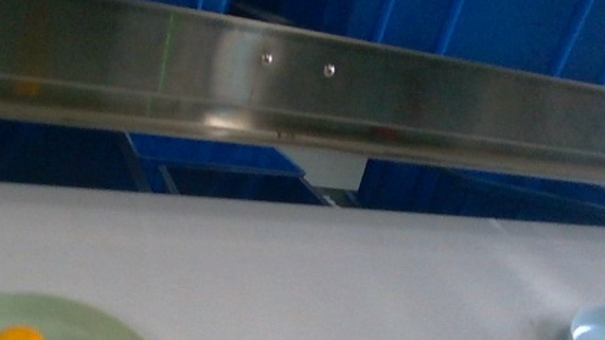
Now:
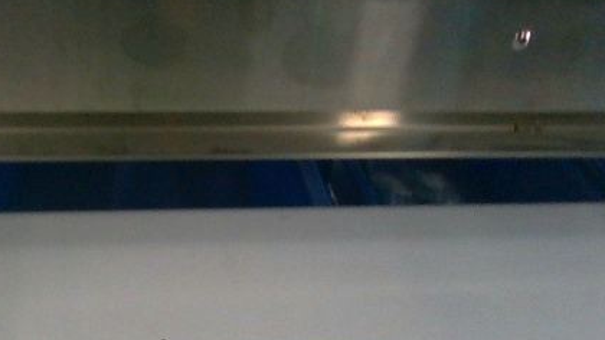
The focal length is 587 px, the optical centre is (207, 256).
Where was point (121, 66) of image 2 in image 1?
[0, 41]
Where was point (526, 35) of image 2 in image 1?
[269, 57]
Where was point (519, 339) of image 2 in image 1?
[285, 275]
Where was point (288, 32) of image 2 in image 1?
[116, 32]
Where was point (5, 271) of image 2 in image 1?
out of view
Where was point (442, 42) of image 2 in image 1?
[216, 54]
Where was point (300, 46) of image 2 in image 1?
[124, 43]
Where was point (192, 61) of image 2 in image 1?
[51, 44]
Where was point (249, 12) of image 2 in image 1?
[90, 14]
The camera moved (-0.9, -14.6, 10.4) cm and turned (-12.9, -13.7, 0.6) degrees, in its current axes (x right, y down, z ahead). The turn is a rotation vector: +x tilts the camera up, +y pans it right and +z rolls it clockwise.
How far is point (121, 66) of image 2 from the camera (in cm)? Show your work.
Same point in image 1: (0, 41)
Lens distortion: small
Without the rotation = (0, 41) rotated by (12.9, 13.7, -0.6) degrees = (131, -106)
Parallax in y = -106 - 66 = -172 px
Pixels from centre = -106 - 256 = -362 px
Depth = (focal length * move down - pixels from centre * move ahead) / parallax = (587 * (-14.6) - (-362) * 10.4) / (-172) = (-8570.2 - (-3764.8)) / (-172) = -4805.4 / (-172) = 27.9 cm
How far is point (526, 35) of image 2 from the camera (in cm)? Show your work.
Same point in image 1: (269, 57)
Lens distortion: small
Without the rotation = (269, 57) rotated by (12.9, 13.7, -0.6) degrees = (431, -126)
Parallax in y = -126 - 35 = -161 px
Pixels from centre = -126 - 256 = -382 px
Depth = (focal length * move down - pixels from centre * move ahead) / parallax = (587 * (-14.6) - (-382) * 10.4) / (-161) = (-8570.2 - (-3972.8)) / (-161) = -4597.4 / (-161) = 28.6 cm
